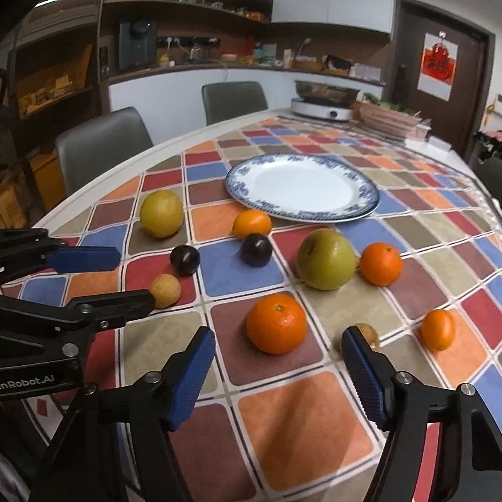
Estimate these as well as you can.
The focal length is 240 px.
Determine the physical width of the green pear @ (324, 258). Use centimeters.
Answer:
Looks like 4.8 centimeters.
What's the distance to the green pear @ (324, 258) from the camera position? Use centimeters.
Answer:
Somewhere near 17.3 centimeters.
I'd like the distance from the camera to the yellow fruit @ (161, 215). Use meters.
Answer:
That's 0.212 meters.
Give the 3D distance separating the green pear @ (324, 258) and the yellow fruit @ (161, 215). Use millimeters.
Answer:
Roughly 160 millimeters.
